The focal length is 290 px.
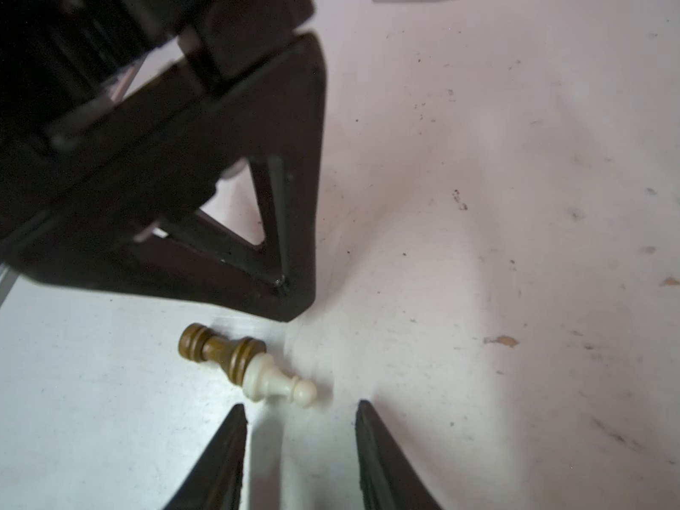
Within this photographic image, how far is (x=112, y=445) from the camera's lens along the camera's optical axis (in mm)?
98

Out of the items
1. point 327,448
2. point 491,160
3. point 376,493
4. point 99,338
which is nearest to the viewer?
point 376,493

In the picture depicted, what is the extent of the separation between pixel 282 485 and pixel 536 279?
0.12 metres

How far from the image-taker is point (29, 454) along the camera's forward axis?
0.10 m

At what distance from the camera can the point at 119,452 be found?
97mm

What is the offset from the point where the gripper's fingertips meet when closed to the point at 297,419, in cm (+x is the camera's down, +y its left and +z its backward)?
(0.5, 0.4, -0.6)

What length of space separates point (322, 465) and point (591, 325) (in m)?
0.10

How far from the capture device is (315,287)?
10.4 centimetres

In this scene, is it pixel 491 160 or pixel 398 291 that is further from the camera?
pixel 491 160

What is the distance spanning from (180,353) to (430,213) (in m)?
0.12

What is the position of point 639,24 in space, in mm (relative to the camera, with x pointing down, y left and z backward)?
(-125, -172, -191)

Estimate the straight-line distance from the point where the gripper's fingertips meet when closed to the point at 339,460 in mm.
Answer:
18

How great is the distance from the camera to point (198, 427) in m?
0.10

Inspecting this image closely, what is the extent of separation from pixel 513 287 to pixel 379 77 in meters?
0.14

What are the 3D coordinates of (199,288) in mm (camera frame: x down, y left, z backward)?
(8, 38, -72)

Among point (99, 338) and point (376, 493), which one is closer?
point (376, 493)

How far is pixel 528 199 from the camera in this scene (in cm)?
13.9

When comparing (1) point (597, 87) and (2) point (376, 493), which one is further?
(1) point (597, 87)

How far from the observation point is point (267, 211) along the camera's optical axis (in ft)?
0.28

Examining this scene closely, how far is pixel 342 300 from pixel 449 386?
4.7 centimetres

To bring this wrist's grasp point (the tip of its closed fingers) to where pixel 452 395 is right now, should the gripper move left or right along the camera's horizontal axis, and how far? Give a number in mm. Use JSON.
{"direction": "right", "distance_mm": 50}

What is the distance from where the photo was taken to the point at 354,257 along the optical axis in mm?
130

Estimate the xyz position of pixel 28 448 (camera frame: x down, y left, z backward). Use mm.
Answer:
(72, 124, -98)

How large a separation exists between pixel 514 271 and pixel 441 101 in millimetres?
102

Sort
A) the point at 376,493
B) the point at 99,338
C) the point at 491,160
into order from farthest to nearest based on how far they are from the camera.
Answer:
the point at 491,160, the point at 99,338, the point at 376,493

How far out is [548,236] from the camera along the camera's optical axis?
0.13m

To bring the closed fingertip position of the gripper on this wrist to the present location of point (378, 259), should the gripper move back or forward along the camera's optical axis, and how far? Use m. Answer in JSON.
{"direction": "forward", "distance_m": 0.035}
